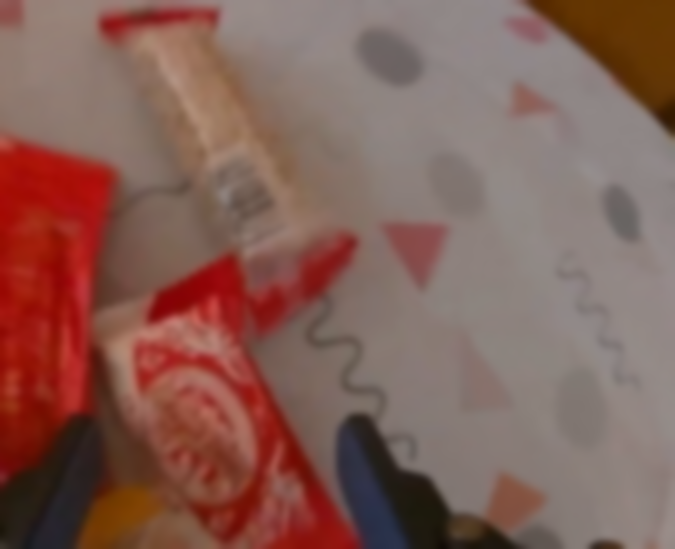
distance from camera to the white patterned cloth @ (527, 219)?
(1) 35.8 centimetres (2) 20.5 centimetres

2

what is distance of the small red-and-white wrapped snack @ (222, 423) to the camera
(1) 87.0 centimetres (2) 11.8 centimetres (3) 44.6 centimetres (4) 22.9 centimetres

2

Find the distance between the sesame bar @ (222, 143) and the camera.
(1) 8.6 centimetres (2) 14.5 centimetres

2

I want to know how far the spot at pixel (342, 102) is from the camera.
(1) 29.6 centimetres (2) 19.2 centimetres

2

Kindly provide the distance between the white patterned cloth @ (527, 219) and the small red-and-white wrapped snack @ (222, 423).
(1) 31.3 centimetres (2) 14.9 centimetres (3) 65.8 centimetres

2

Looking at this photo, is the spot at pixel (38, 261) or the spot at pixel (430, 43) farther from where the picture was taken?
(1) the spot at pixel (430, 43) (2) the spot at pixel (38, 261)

1

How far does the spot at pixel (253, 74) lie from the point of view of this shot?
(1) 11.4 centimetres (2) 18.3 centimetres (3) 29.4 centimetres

2

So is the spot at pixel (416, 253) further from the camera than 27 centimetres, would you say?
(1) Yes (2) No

2

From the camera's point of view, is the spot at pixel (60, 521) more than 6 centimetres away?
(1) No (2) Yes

2

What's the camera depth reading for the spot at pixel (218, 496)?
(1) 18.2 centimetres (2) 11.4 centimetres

2

